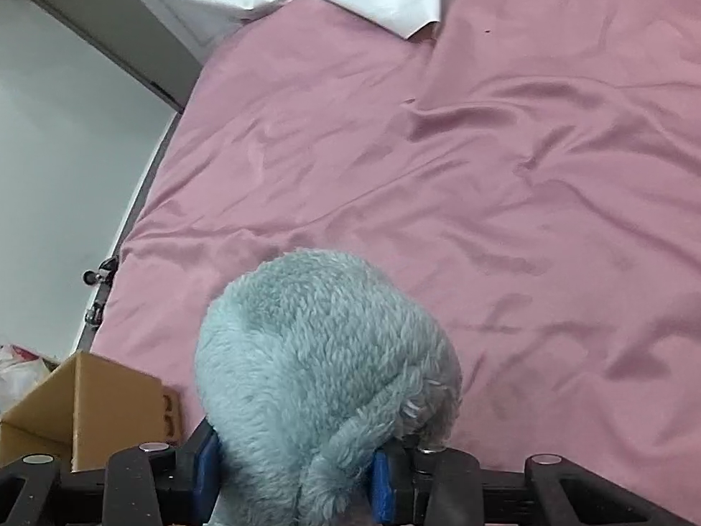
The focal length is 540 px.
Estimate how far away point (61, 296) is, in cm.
136.6
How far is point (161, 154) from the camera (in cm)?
159.4
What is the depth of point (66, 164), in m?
1.368
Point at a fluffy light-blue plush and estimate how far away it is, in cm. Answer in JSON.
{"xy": [324, 389], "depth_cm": 11.1}
